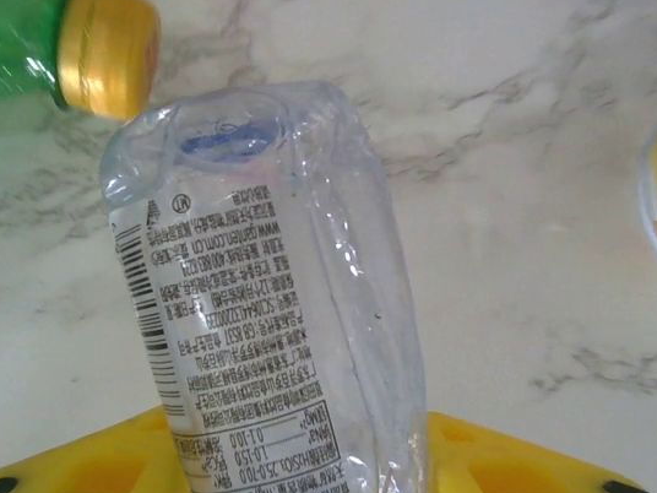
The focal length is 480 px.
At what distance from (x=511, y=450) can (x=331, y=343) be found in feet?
0.105

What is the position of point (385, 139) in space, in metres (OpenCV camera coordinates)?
(0.019, -0.036, 0.164)

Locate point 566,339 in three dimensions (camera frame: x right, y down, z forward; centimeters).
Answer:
(8.5, 3.3, 17.5)

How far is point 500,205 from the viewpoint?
0.173 metres

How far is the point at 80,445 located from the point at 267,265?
41 millimetres

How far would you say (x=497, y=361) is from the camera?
0.551ft

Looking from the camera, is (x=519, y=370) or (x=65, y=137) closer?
(x=65, y=137)

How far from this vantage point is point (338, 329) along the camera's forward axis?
0.071 m

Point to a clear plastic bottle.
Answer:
(273,267)

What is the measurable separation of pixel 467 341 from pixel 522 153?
70 millimetres

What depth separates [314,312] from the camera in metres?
0.069

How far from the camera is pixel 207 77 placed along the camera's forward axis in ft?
0.496

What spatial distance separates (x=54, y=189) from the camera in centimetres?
13.9

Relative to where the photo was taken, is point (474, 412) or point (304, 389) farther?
point (474, 412)

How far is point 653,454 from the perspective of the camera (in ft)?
0.591

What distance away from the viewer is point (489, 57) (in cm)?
17.6

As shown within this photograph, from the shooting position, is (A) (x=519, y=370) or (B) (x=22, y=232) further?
(A) (x=519, y=370)

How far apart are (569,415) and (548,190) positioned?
0.080 meters
